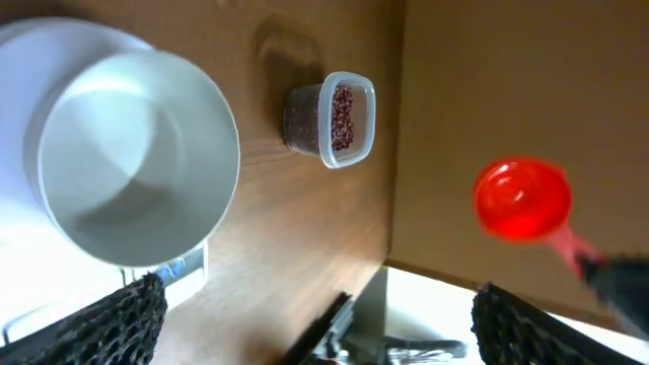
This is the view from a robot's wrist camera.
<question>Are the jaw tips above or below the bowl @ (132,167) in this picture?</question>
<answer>below</answer>
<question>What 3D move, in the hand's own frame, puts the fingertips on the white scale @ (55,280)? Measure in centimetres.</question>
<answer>16.3 left; 6.7 down; 8.0 forward</answer>
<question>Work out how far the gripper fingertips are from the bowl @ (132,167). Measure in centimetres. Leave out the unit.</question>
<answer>17.6</answer>
